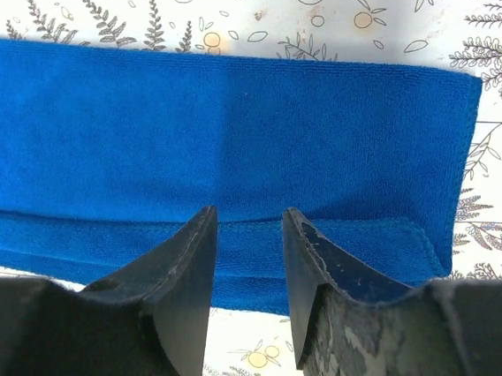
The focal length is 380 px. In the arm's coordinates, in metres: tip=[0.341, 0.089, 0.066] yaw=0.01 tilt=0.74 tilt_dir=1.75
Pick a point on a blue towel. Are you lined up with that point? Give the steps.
Blue towel: at (56, 148)
Spot straight below the gripper: (267, 183)
Error right in the image ≈ -0.125 m
Error up in the image ≈ 0.017 m
Image right, in the arm's axes = (cos(yaw), sin(yaw)) = (cos(0.01), sin(0.01)) = (1.000, 0.010)
Image up, in the arm's axes = (-sin(yaw), cos(yaw)) = (-0.010, 1.000)
Move = error right × image right + error up × image up = -0.125 × (1.000, 0.010) + 0.017 × (-0.010, 1.000) = (-0.125, 0.016) m
Target = tip + move = (0.341, 0.089) + (-0.125, 0.016) = (0.216, 0.105) m
Distance to move = √((-0.125)² + 0.016²) = 0.126 m
Lined up (within 0.02 m)? 0.126 ≥ 0.02, so no
